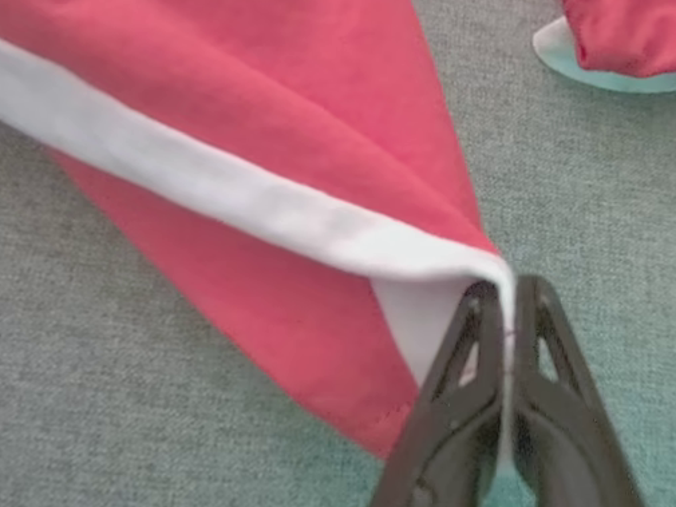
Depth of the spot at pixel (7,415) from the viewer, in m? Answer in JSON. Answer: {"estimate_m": 0.151}
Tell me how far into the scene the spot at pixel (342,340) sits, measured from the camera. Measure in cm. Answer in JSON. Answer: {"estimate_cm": 13.1}
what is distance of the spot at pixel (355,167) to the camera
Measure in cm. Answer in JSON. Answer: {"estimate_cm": 13.0}
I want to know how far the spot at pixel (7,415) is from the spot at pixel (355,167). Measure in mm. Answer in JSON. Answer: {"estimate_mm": 85}
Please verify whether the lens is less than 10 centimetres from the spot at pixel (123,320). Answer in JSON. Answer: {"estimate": false}
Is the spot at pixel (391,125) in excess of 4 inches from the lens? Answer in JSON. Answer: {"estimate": true}
